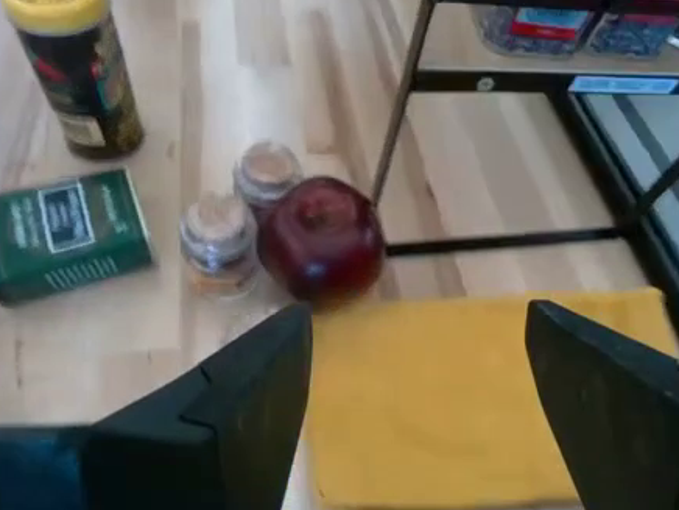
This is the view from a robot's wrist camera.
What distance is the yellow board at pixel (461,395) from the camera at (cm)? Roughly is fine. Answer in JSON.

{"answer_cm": 28}

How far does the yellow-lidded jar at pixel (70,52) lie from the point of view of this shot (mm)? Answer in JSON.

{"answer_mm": 274}

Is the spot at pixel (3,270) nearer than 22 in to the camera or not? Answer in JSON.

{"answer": true}

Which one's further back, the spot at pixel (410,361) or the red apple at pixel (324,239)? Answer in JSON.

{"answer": "spot at pixel (410,361)"}

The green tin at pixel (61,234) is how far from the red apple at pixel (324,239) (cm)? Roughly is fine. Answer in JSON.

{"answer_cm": 14}

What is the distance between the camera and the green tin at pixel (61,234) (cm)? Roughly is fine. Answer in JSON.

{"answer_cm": 27}

